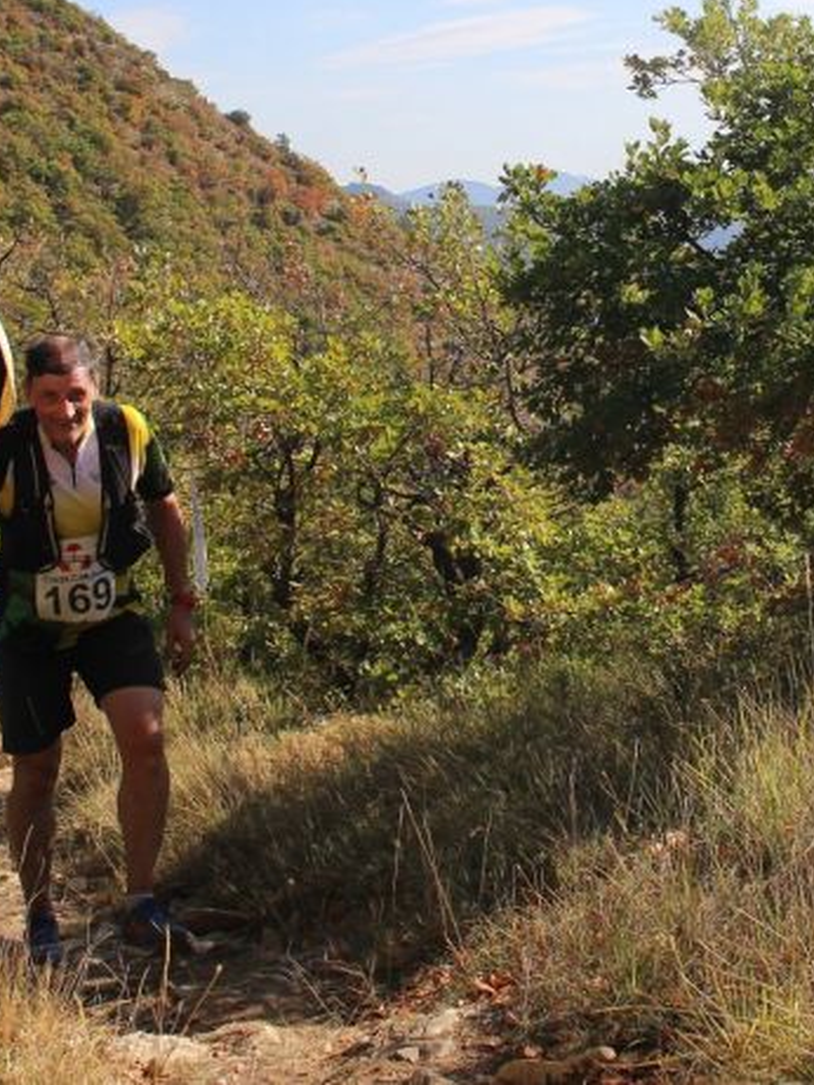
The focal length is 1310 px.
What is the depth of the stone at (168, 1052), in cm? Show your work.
Edge pixels: (111, 1046), (211, 1055)
Actual span ≈ 24.7 cm
Span in pixels = √((211 − 111)² + (1055 − 1046)²) = 100 px
Distance = focal length × actual span ÷ span in pixels = 1310 × 24.7 ÷ 100 = 323.6 cm
